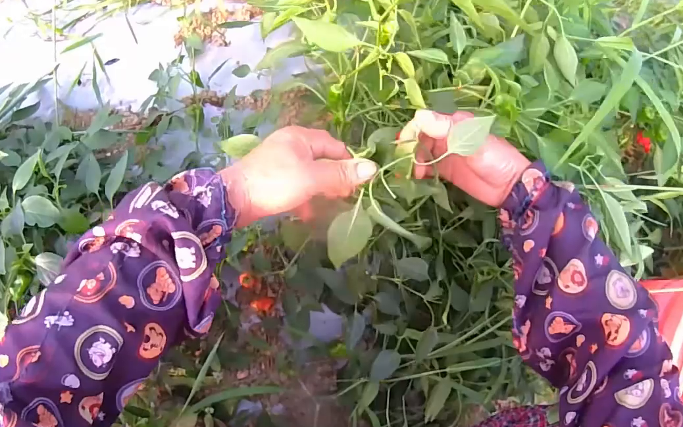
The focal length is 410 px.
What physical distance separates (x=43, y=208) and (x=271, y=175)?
21.5 centimetres

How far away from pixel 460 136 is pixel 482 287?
238 mm

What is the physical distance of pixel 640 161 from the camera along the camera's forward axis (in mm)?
837

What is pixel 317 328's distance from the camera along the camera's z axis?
2.067 feet

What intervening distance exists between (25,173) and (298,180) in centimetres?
26.9

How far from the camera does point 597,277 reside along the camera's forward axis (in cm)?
30.0

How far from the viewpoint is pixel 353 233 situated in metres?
0.36

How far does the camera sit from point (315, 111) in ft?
2.31

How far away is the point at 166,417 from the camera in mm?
520

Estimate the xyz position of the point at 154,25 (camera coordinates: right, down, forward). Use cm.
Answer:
(-35.2, -37.8, 66.8)

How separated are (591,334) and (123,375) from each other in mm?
379

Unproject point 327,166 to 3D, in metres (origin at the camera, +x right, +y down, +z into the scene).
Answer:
(-0.012, -0.039, 0.331)

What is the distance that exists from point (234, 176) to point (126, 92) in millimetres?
535

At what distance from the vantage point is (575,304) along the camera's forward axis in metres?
0.30

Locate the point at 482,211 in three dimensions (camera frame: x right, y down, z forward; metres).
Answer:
(0.169, -0.005, 0.466)

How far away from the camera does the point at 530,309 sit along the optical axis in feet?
1.16

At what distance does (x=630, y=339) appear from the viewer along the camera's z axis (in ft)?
0.85

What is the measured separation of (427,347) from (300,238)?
0.20 m
